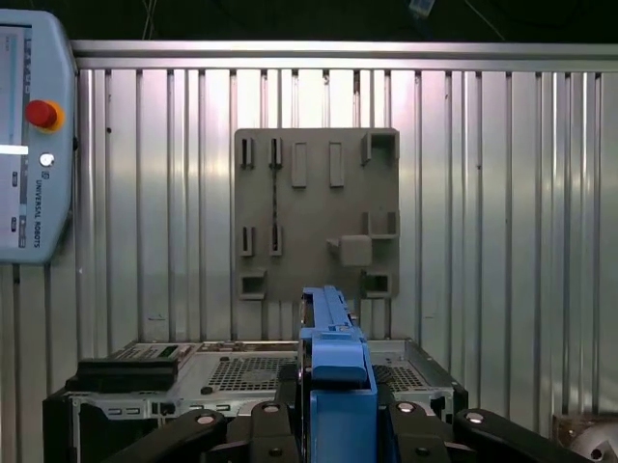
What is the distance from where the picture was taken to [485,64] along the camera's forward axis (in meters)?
0.50

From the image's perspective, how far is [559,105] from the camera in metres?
0.50

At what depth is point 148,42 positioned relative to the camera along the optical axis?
1.600 feet

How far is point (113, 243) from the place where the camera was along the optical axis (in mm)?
491

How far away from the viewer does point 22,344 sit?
49.0 centimetres

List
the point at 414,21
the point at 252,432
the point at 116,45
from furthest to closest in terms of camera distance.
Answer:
1. the point at 414,21
2. the point at 116,45
3. the point at 252,432

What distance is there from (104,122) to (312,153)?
269 millimetres

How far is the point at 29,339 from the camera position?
1.608ft

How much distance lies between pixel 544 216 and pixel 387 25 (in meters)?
1.09

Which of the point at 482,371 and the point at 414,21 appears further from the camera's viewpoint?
the point at 414,21

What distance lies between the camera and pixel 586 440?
0.48 meters

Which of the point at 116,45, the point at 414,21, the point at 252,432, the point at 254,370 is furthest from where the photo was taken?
the point at 414,21

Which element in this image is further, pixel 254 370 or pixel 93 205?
pixel 93 205

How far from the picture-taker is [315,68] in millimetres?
494

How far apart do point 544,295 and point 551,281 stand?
2.2 cm

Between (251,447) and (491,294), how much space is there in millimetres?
482

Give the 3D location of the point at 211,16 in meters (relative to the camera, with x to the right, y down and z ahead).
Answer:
(-0.332, -0.770, 1.333)

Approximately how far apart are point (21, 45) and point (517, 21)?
1497 millimetres

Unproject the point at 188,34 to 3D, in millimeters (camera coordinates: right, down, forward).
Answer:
(-414, -709, 1335)

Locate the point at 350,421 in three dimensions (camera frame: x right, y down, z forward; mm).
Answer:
(14, 59, 122)

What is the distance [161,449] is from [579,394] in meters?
0.59

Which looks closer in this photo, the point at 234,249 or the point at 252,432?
the point at 252,432

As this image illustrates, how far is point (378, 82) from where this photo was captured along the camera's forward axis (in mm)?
496
